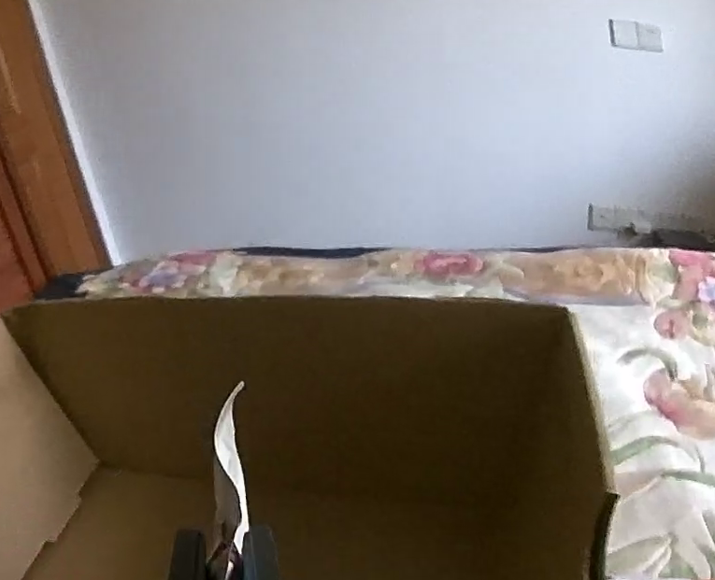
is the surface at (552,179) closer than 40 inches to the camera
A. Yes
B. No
B. No
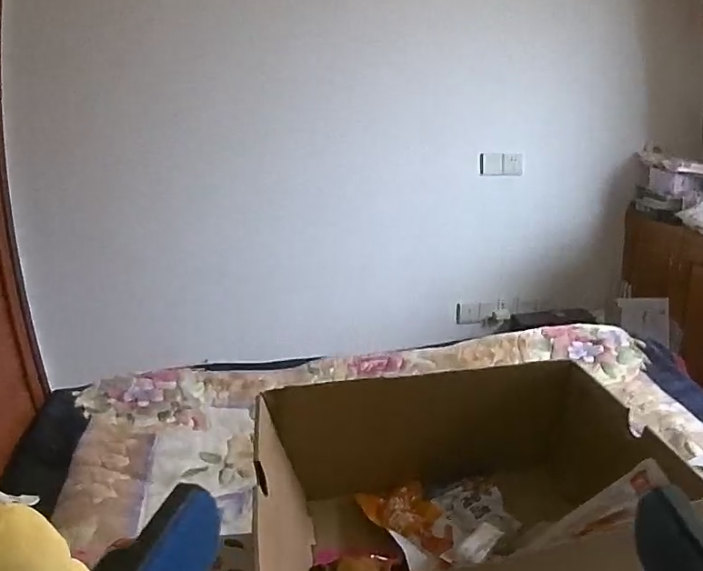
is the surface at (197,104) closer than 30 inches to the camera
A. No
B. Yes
A. No
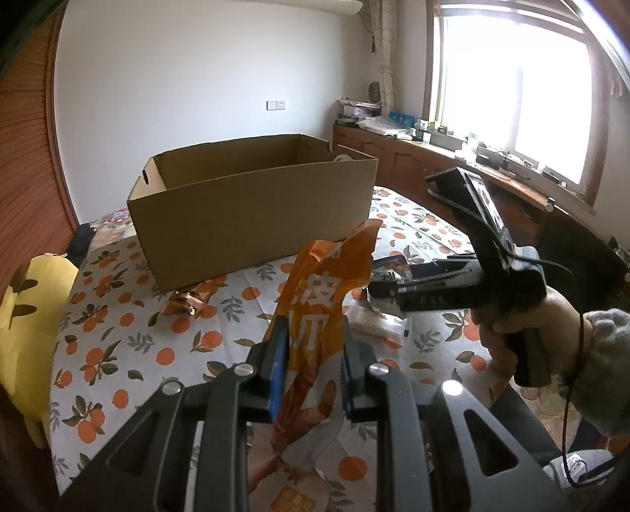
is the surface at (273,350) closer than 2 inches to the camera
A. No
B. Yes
A. No
